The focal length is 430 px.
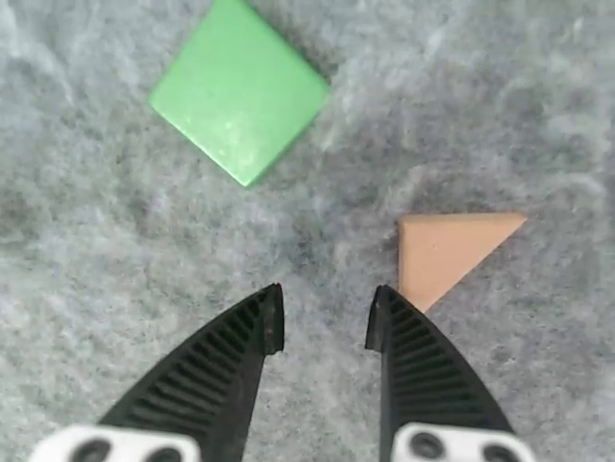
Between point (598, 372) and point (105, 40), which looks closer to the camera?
point (105, 40)

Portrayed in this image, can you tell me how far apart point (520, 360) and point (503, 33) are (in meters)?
0.10

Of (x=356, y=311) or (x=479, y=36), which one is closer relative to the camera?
(x=479, y=36)

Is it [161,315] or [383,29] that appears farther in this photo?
[161,315]

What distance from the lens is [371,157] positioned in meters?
0.12

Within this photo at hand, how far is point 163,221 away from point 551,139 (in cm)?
11.5

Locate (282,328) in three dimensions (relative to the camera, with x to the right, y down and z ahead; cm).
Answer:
(-1.0, 2.7, 12.2)

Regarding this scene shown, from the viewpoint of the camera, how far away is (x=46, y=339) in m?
0.14

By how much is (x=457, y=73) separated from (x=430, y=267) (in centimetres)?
5.4

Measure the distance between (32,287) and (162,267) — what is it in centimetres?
4.2

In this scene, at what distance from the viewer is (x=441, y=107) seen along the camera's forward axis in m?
0.12

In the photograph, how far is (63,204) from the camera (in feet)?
0.42

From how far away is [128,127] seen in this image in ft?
0.40

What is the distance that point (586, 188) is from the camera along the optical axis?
0.13 meters

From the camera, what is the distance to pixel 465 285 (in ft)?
0.45

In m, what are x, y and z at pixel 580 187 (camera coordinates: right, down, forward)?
(0.077, -0.013, 0.127)

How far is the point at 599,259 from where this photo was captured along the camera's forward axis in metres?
0.13

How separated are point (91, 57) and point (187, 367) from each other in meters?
0.09

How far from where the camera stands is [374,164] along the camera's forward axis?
0.412 feet

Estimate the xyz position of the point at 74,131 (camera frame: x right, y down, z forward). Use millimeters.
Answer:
(-69, -28, 123)

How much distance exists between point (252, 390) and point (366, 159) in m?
0.07
